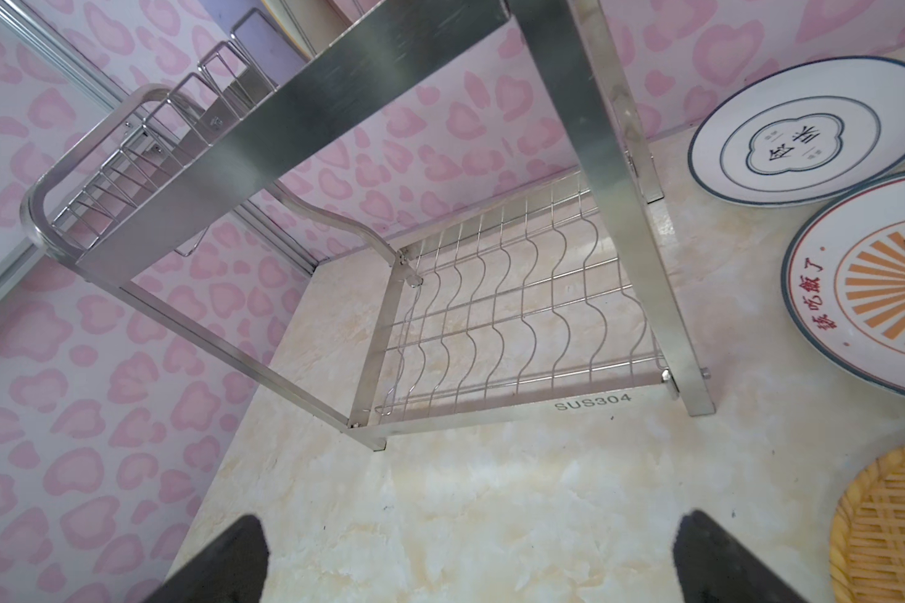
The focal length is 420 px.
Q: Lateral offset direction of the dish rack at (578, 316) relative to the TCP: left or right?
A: The dish rack at (578, 316)? right.
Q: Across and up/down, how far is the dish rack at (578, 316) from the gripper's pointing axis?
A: Move 13.5 cm to the right and 14.3 cm down.
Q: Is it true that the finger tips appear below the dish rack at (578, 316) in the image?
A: Yes.
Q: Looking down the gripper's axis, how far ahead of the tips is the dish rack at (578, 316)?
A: About 35.7 cm along the axis.
